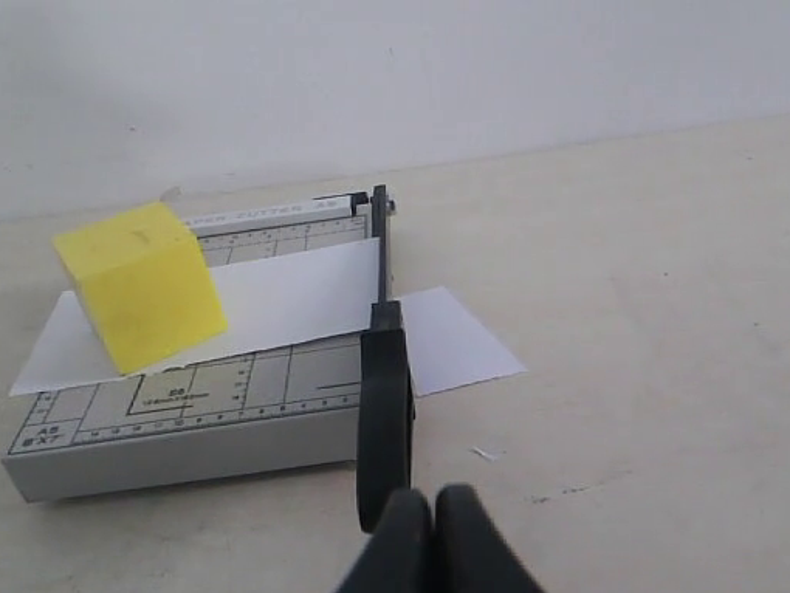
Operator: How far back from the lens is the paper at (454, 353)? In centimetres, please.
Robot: 44.9 centimetres
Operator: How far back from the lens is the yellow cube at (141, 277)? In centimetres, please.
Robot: 38.8 centimetres
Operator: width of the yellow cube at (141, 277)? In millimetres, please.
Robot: 62 millimetres
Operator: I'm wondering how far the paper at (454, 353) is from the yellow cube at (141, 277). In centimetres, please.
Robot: 17.6 centimetres
